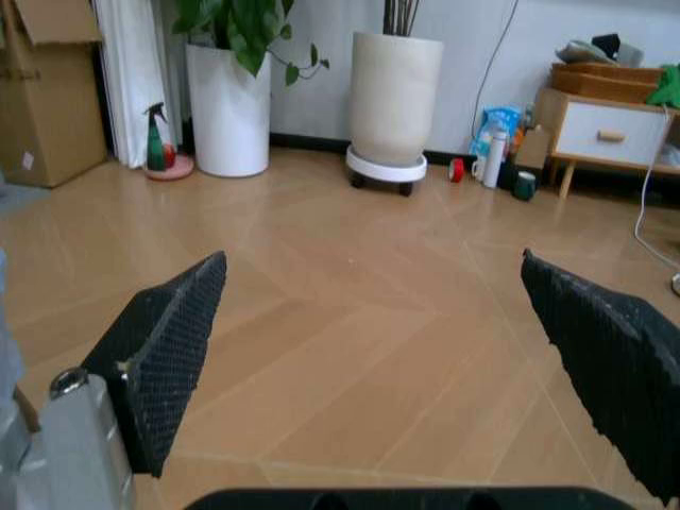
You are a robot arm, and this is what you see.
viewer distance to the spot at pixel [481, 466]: 0.64 m.
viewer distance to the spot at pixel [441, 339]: 0.91 m.
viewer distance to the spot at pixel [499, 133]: 1.81 m.
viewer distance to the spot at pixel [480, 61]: 1.95 m.
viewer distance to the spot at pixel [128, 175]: 1.55 m.
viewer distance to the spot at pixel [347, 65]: 2.00 m.
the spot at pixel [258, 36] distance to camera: 1.39 m.
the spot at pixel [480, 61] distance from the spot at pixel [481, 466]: 1.81 m.
